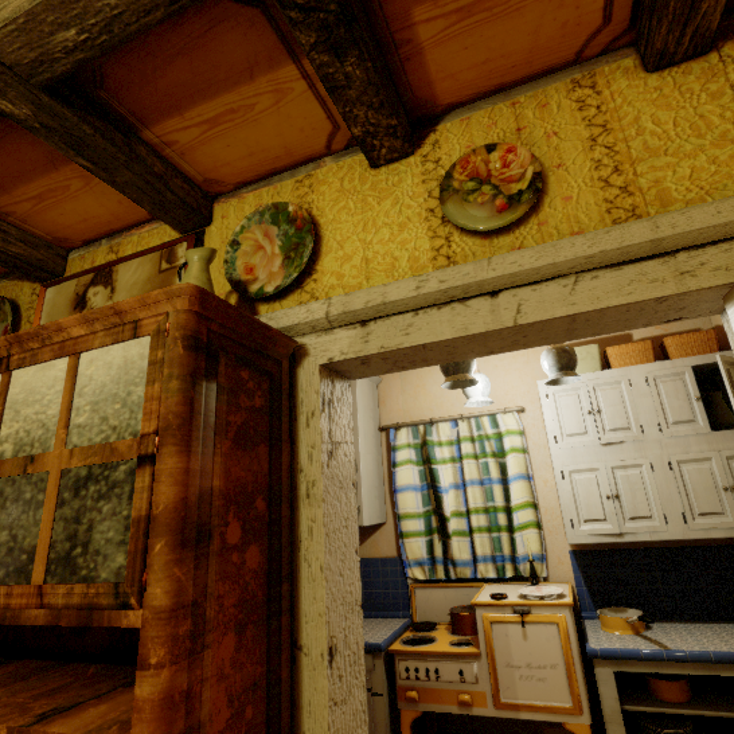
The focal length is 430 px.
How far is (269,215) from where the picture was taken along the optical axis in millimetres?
1569

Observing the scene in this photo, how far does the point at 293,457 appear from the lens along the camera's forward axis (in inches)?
50.1

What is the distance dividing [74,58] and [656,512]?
3419 millimetres

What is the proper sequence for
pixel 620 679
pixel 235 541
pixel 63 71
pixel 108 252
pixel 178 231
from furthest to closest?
pixel 620 679 → pixel 108 252 → pixel 178 231 → pixel 63 71 → pixel 235 541

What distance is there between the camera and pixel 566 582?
3086 mm

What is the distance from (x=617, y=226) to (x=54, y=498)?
4.78 ft

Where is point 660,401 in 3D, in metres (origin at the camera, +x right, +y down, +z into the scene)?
(1.96, 0.23, 2.77)

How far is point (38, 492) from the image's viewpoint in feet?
3.38

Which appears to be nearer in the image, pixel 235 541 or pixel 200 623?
pixel 200 623

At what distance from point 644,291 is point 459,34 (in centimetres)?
87

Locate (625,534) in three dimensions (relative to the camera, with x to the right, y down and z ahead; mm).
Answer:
(1649, 1062, 2676)

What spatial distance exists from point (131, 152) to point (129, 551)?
123 centimetres

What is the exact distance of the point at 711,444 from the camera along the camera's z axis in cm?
260

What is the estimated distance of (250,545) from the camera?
1.04 m

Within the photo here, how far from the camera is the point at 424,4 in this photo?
3.59ft

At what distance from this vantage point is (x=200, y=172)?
1628mm

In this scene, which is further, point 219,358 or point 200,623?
point 219,358

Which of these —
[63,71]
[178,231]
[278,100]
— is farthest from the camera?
[178,231]

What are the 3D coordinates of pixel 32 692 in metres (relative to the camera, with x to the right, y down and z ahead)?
(-0.77, 0.75, 1.05)

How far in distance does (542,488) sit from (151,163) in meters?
3.28

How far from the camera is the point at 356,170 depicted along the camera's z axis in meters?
1.50

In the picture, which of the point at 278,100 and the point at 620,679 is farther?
the point at 620,679

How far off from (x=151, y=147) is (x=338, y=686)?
5.73 ft
